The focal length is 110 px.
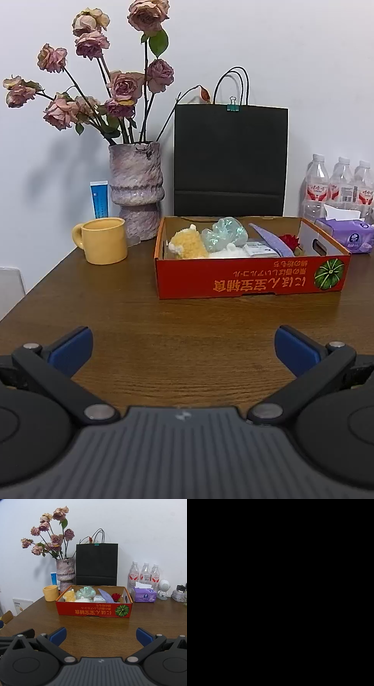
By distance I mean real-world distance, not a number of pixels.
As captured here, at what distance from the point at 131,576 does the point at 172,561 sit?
0.34 meters

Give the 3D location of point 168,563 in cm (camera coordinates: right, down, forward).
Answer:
(51.1, -21.8, 59.3)

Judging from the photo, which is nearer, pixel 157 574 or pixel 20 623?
pixel 20 623

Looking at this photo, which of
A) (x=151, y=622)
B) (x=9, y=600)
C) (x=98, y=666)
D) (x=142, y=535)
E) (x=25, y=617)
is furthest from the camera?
(x=9, y=600)

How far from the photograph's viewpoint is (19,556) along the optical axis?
87.6cm

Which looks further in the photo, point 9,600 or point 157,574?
point 9,600

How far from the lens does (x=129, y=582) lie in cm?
66.8

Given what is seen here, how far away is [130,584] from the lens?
667 millimetres

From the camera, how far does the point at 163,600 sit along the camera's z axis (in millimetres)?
589

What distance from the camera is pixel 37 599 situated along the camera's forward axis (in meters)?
0.99

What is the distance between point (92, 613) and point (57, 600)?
16.7 cm

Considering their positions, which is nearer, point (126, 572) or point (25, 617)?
point (25, 617)

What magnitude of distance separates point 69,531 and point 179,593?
810mm

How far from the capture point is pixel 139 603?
56.0 centimetres

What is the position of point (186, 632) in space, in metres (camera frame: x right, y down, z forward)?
(0.386, 0.158, 0.293)

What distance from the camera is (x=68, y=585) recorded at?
72.8 centimetres

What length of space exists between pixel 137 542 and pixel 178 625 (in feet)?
1.81

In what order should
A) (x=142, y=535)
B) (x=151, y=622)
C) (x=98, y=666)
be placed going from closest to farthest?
(x=98, y=666) → (x=151, y=622) → (x=142, y=535)

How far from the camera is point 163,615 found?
434 millimetres

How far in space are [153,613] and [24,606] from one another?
128.6cm

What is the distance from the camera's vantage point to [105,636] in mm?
337

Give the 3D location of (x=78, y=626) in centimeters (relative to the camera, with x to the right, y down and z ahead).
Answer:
(-5.7, 13.0, 39.2)

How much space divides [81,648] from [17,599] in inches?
47.47
